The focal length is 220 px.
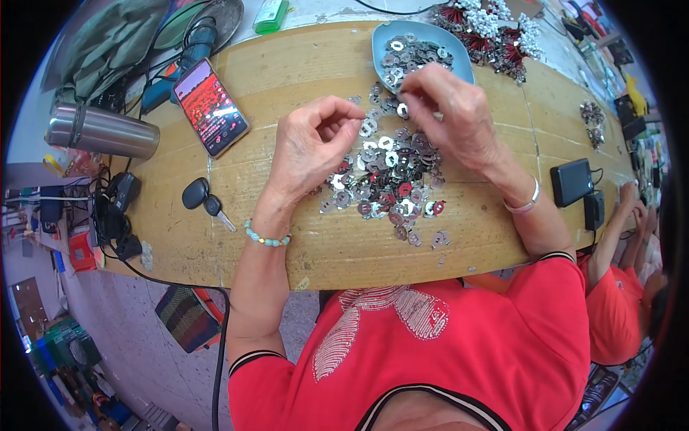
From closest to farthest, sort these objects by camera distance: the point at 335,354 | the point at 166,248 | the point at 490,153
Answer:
the point at 490,153
the point at 335,354
the point at 166,248

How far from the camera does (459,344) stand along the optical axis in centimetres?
17.1

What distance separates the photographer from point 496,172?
0.178 meters

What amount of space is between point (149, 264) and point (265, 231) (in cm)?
32.0

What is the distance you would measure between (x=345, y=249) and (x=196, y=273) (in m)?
0.247

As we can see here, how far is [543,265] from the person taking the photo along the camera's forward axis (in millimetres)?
194

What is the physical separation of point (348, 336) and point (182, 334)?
790mm

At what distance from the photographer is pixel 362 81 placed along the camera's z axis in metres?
0.251

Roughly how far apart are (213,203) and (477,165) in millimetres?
328

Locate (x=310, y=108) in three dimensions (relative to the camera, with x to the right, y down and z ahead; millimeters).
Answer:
(-28, -106, 180)

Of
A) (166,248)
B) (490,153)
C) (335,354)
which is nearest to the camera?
(490,153)

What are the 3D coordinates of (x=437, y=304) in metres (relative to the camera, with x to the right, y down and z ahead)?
(0.112, 0.091, 0.227)

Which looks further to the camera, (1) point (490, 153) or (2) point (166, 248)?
(2) point (166, 248)

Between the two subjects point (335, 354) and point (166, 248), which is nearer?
point (335, 354)

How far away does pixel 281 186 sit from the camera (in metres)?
0.197

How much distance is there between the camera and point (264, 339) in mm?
267

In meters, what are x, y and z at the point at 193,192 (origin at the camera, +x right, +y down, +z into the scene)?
(-0.221, -0.049, 0.275)

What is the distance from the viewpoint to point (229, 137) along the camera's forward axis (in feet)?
0.847

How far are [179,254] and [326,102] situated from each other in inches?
12.89

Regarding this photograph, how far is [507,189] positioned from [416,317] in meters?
0.178

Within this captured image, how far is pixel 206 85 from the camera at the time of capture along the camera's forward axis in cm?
22.6

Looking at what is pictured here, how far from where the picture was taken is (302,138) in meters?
0.185
